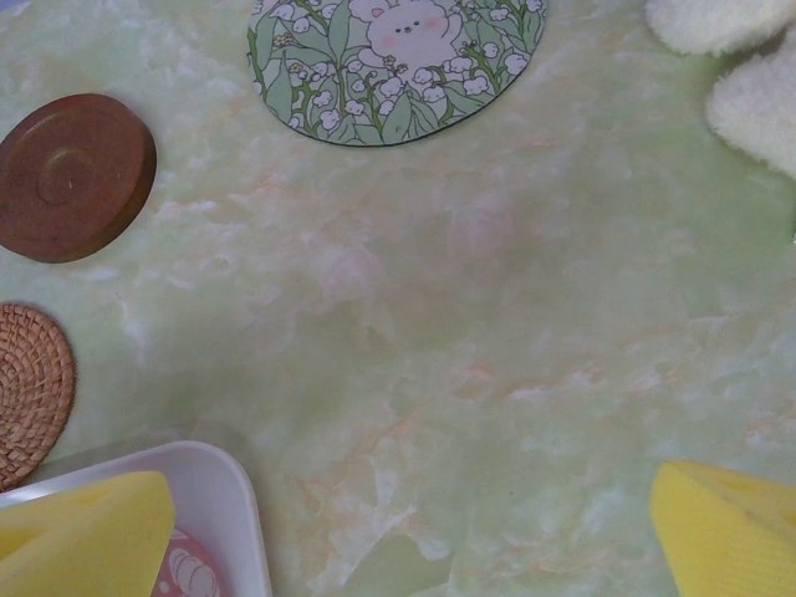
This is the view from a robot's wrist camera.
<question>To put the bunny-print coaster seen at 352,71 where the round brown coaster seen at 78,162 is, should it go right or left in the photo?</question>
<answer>left</answer>
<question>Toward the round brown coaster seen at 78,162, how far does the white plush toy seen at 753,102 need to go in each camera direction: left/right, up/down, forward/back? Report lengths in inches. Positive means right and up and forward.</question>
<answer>(-13.7, -0.1, +3.3)</answer>
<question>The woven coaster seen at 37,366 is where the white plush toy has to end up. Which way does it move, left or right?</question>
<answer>left</answer>
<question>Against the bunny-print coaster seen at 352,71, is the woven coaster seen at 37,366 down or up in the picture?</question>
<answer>down</answer>
